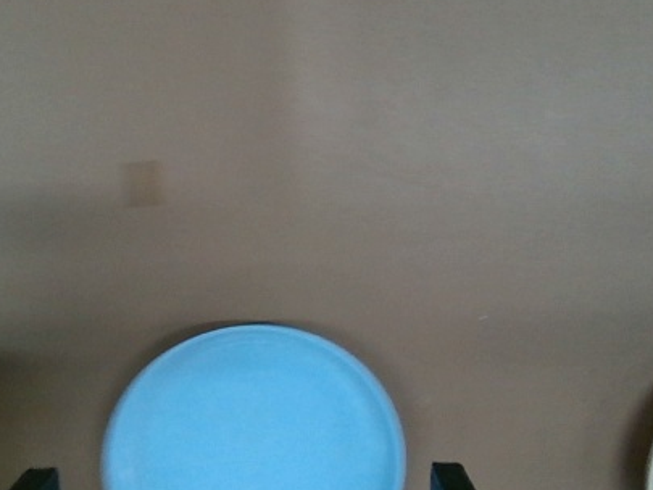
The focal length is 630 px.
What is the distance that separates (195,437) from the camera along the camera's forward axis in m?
0.424

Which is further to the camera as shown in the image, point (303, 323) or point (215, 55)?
point (303, 323)

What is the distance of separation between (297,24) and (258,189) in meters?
0.109

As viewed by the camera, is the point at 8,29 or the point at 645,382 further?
the point at 645,382

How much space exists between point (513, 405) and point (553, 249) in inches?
4.54

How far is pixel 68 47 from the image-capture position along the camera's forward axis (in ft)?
1.272

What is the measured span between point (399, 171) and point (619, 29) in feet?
0.572

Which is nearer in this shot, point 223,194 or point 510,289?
point 223,194

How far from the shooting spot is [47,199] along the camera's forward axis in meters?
0.399

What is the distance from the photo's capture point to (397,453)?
42.6 centimetres

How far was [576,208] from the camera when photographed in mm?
439

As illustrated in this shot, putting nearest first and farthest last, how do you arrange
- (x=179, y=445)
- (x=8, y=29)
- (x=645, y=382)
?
(x=8, y=29), (x=179, y=445), (x=645, y=382)

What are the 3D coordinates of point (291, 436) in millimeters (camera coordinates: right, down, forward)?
(-25, 132, 431)

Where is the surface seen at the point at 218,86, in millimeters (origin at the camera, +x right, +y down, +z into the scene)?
(-70, -103, 401)

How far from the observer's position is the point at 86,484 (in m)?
0.429

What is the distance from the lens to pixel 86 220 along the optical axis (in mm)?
404

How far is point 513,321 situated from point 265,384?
0.586 feet

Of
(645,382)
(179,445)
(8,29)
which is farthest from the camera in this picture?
(645,382)

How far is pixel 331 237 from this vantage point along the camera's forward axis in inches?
16.66

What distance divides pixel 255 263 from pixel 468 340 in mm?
159

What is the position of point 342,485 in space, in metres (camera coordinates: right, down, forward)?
(0.011, 0.169, 0.438)

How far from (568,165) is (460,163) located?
0.246ft

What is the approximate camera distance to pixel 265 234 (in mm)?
418
